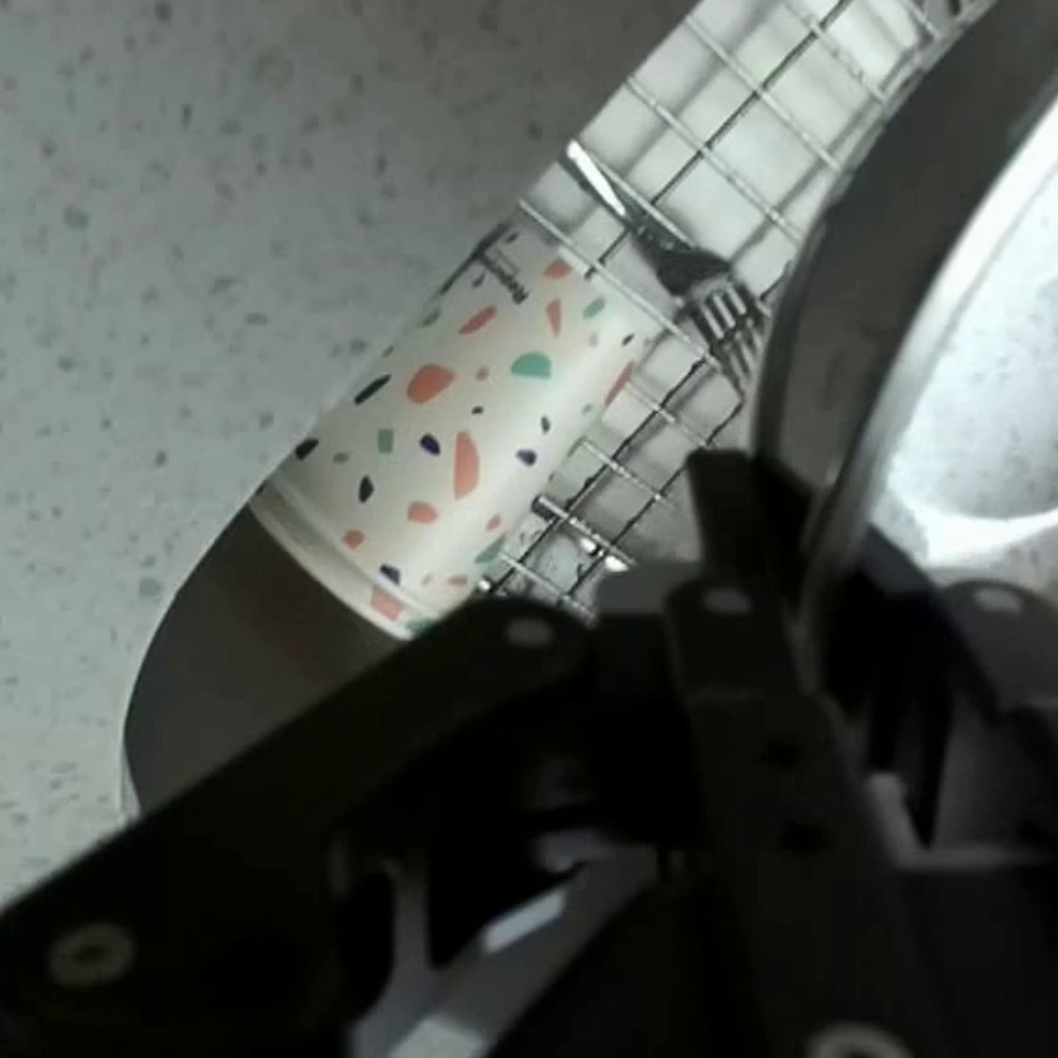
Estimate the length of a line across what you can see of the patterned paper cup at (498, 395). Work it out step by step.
Actual span ≈ 12.1 cm
Edge pixels: (327, 583), (599, 285)
Apparent span = √((599 − 327)² + (583 − 285)²) = 403 px
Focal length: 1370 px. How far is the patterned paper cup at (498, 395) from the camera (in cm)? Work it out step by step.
Depth = focal length × actual span ÷ apparent span = 1370 × 12.1 ÷ 403 = 41.1 cm
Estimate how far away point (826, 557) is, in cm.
13.9
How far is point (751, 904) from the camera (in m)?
0.080
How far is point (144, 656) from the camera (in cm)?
25.2
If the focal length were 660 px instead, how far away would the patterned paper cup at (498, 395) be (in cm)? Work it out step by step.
Depth = focal length × actual span ÷ apparent span = 660 × 12.1 ÷ 403 = 19.8 cm
